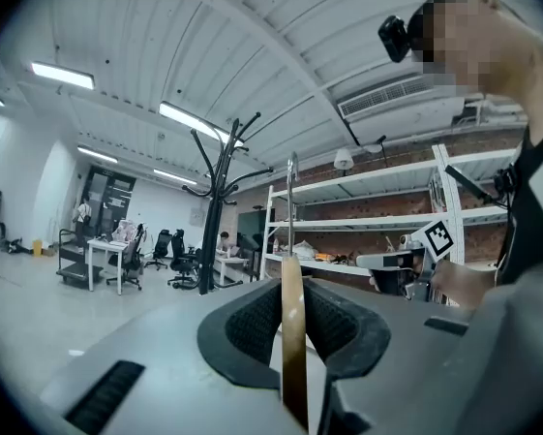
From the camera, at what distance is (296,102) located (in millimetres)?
1380

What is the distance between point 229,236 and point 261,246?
1970 mm

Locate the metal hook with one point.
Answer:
(290,180)

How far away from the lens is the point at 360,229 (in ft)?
5.393

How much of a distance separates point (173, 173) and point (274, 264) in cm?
360.3

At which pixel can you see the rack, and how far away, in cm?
[215,204], 53.2 cm

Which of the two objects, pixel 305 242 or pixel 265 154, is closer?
pixel 305 242

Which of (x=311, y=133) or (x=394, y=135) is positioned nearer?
(x=394, y=135)

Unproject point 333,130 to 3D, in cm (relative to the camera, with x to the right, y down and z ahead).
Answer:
(92.4, -132.5, 188.2)

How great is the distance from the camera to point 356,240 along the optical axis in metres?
1.685

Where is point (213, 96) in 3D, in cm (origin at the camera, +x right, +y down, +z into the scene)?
(-79.6, -156.6, 151.6)

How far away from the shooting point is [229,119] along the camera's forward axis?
1.943 metres

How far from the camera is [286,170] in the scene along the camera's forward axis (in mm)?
2822

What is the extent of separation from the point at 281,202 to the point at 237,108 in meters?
1.727

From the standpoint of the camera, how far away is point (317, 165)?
238.2 cm

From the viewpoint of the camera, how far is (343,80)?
1.098 meters

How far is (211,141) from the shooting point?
7.960 feet

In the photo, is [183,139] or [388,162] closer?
[388,162]

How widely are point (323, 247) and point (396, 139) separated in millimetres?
1795
